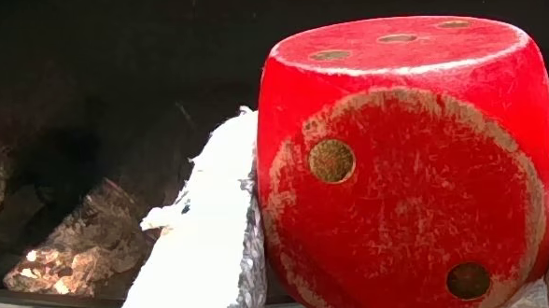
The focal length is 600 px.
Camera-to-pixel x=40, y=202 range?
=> It's roughly 8.9 inches from the lens.
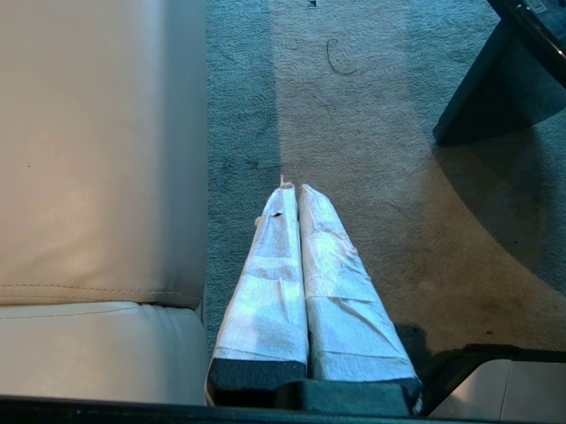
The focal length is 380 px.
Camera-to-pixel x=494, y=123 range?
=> It's roughly 26.1 inches from the lens.
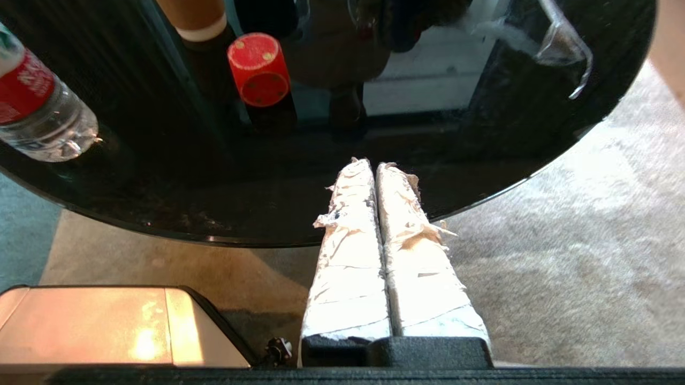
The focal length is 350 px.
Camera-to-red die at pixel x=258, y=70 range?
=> It's roughly 11.5 inches from the lens.
